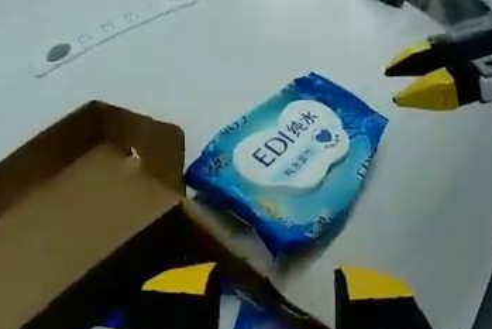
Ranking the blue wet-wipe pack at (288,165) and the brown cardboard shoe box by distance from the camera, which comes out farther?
The blue wet-wipe pack.
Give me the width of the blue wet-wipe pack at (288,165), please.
0.118 meters.
